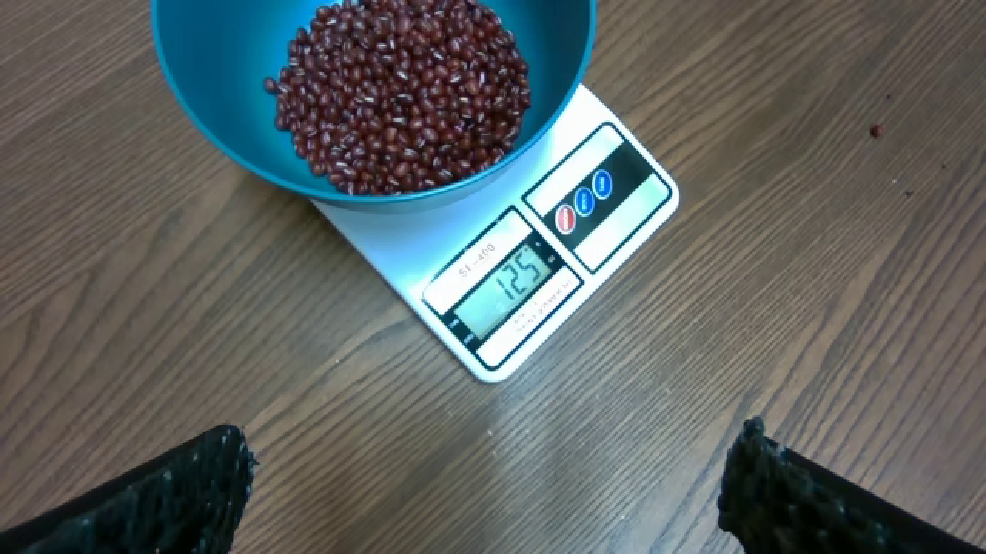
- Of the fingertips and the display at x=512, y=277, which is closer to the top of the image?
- the display at x=512, y=277
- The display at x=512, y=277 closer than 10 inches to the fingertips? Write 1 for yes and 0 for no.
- 1
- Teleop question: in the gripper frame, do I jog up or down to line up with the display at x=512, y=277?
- down
